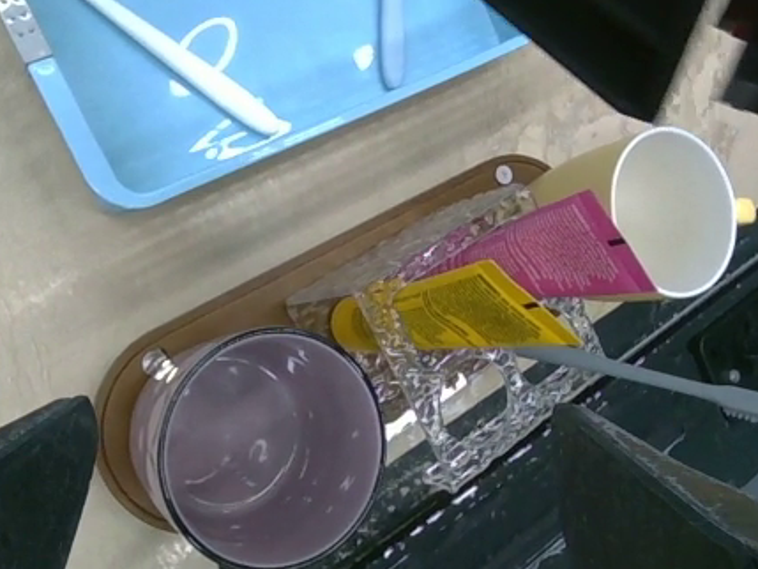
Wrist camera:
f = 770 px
**Check: the tray near (251, 308) lies to the left of the end effector?**
yep

**Along the line the hand is pointing, how far ahead of the fingertips does the tray near (251, 308) lie?**
roughly 16.3 cm

